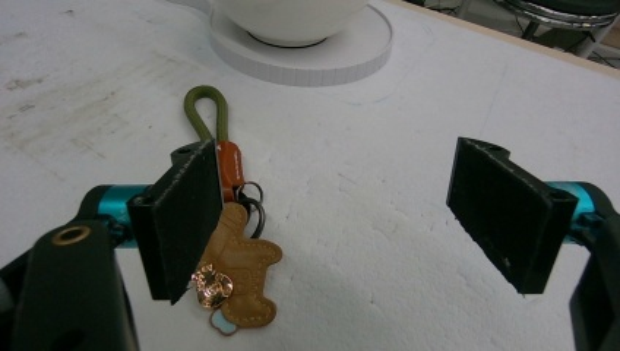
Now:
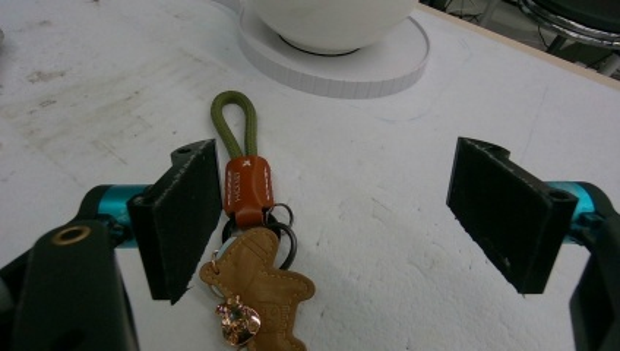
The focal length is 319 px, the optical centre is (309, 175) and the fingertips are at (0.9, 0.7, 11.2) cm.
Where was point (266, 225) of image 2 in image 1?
[237, 201]
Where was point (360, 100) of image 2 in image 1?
[327, 87]
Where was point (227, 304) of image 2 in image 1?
[201, 273]
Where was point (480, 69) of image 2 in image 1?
[443, 52]
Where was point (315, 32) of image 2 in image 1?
[281, 26]
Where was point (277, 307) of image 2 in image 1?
[247, 272]
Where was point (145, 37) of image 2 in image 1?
[119, 42]
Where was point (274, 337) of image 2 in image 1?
[245, 298]
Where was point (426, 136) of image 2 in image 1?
[390, 116]
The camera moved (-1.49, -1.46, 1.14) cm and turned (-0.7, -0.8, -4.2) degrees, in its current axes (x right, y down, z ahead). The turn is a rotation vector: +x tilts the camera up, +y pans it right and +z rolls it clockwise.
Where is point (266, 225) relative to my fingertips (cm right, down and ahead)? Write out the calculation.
Match in image 1: (237, 201)
Lens distortion: small
Without the rotation = (237, 201) rotated by (0.7, 0.8, 4.2) degrees = (240, 192)
Parallax in y = 192 - 225 = -33 px
Pixels from centre = 192 - 175 = 17 px
Depth = (focal length * move down - pixels from centre * move ahead) / parallax = (319 * (-1.46) - 17 * 1.14) / (-33) = (-465.74 - 19.38) / (-33) = -485.12 / (-33) = 14.7 cm
Right of the camera = (x - centre x) * depth / focal length = (266 - 309) * 14.7 / 319 = -2.0 cm
Down from the camera = (y - centre y) * depth / focal length = (225 - 175) * 14.7 / 319 = 2.3 cm
Offset = (right, down, depth) - fingertips = (-2.0, 2.3, 14.7) - (0.9, 0.7, 11.2) = (-2.9, 1.6, 3.5) cm
Between the fingers? no
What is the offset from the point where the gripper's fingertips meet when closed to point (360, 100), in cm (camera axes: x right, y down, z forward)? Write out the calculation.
Match in image 1: (327, 87)
Lens distortion: small
Without the rotation = (327, 87) rotated by (0.7, 0.8, 4.2) degrees = (338, 84)
Parallax in x = 338 - 360 = -22 px
Pixels from centre = 338 - 309 = 29 px
Depth = (focal length * move right - pixels from centre * move ahead) / parallax = (319 * (-1.49) - 29 * 1.14) / (-22) = (-475.31 - 33.06) / (-22) = -508.37 / (-22) = 23.1 cm
Right of the camera = (x - centre x) * depth / focal length = (360 - 309) * 23.1 / 319 = 3.7 cm
Down from the camera = (y - centre y) * depth / focal length = (100 - 175) * 23.1 / 319 = -5.4 cm
Offset = (right, down, depth) - fingertips = (3.7, -5.4, 23.1) - (0.9, 0.7, 11.2) = (2.8, -6.1, 11.9) cm
Between the fingers? no
